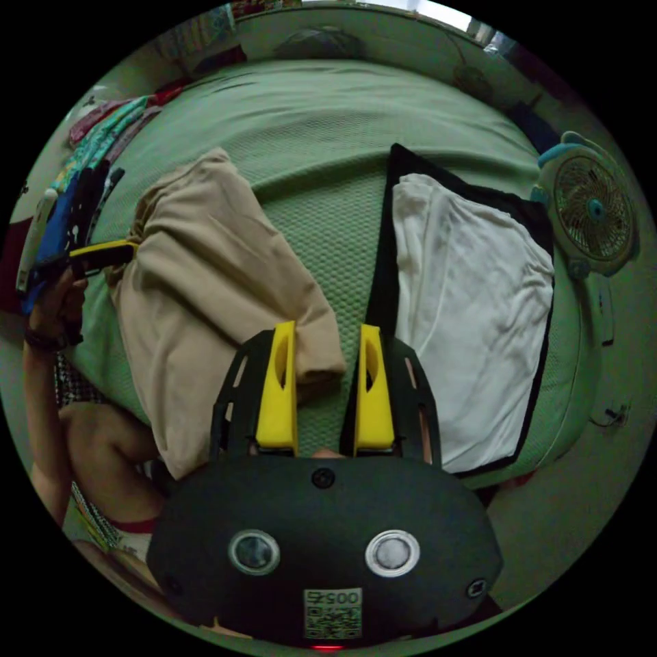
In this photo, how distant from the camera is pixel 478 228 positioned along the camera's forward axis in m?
0.165

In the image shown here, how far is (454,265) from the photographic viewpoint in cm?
16.2

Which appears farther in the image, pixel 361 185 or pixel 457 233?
pixel 361 185

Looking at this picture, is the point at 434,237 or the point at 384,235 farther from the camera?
the point at 384,235

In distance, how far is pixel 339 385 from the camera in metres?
0.183

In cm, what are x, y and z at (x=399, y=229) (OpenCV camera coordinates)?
(6.8, -10.2, 16.8)

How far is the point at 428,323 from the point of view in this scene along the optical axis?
156 millimetres

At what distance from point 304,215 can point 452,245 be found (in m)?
0.164

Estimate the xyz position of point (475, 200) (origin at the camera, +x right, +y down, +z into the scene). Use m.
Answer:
(0.192, -0.175, 0.173)

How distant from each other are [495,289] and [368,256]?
5.98 inches

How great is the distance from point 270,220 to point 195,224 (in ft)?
0.306

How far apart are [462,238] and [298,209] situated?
188 millimetres

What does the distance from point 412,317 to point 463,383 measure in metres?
0.088

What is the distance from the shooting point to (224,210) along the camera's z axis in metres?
0.171

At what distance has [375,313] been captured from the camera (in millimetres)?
178

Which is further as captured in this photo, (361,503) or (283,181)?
(283,181)

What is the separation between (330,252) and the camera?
190mm

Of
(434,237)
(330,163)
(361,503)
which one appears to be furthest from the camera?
(330,163)

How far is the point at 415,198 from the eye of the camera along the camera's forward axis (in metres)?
0.155

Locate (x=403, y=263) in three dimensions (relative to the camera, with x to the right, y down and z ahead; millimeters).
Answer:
(68, -65, 166)

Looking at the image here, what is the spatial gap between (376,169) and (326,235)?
120 mm

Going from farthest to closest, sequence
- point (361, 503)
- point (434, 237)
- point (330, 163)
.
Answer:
point (330, 163), point (434, 237), point (361, 503)

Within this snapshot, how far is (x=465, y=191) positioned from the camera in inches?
6.80
